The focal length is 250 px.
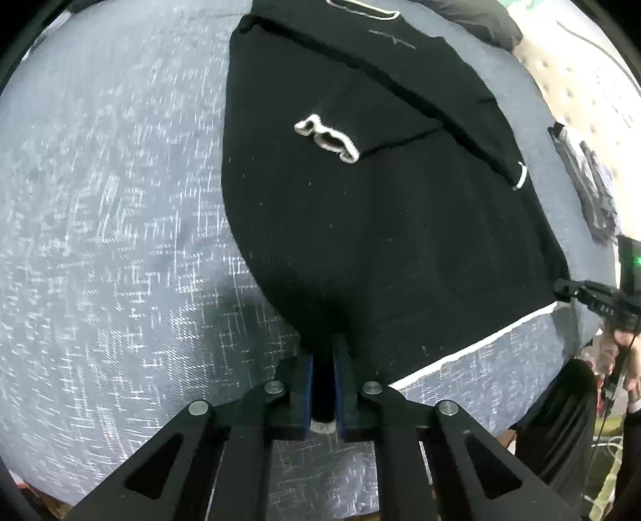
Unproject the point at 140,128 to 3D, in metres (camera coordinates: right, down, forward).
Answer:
(-0.139, -0.111, 0.127)

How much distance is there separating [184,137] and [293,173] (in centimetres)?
8.8

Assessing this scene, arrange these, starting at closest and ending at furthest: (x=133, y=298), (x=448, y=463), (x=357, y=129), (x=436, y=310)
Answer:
(x=448, y=463) < (x=133, y=298) < (x=436, y=310) < (x=357, y=129)

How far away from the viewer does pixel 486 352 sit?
0.177 m

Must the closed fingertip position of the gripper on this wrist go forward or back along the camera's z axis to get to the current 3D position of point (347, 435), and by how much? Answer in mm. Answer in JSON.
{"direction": "back", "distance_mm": 68}

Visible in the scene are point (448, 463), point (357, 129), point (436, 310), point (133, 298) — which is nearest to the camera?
point (448, 463)

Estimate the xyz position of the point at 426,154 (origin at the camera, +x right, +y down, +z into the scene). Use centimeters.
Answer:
(9.6, -10.6, 18.9)

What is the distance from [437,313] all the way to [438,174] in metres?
0.121

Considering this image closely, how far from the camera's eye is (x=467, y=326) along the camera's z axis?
0.495 ft

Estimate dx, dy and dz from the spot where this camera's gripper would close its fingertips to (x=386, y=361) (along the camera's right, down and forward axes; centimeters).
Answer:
(3.9, 1.7, 0.5)

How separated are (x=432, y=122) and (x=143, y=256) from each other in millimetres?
288

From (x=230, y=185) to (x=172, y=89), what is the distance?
0.124m

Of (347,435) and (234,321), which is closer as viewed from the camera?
(347,435)

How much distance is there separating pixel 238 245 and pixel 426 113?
0.237 metres

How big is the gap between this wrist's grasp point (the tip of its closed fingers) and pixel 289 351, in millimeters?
20

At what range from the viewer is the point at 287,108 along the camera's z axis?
0.530 feet

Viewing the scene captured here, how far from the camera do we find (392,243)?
0.494 ft

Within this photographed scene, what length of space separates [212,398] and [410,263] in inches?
5.63

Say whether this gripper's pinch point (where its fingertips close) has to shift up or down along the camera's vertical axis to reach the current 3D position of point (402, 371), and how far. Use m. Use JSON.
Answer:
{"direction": "down", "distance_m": 0.025}

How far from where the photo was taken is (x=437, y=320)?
146mm

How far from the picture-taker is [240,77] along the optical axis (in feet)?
0.514

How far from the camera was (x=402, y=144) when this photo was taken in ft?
0.594

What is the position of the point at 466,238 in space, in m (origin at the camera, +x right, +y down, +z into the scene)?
(0.118, -0.028, 0.172)

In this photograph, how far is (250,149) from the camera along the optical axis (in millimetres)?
144

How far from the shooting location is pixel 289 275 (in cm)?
13.7

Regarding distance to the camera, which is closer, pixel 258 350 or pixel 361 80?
pixel 258 350
